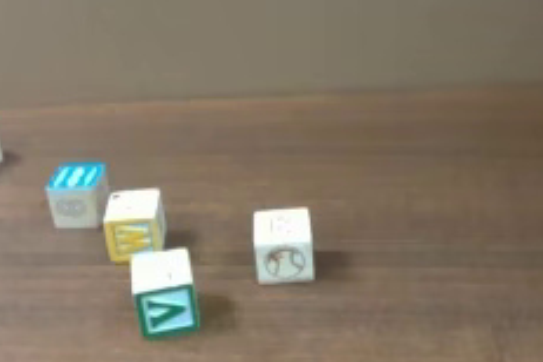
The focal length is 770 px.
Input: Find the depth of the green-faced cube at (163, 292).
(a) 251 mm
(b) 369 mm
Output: (b)
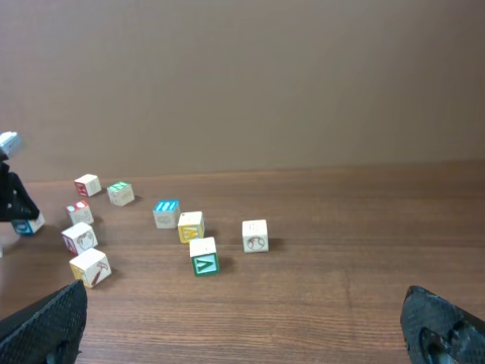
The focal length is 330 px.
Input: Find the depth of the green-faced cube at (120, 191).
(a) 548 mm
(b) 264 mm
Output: (a)
